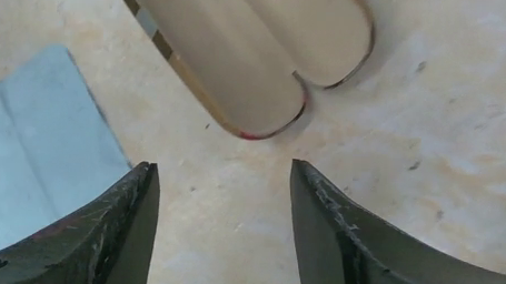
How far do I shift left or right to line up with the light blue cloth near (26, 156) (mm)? From here, 140 millimeters to the left.
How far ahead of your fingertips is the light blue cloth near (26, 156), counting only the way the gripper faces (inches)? Roughly 4.1 inches ahead of the tips.
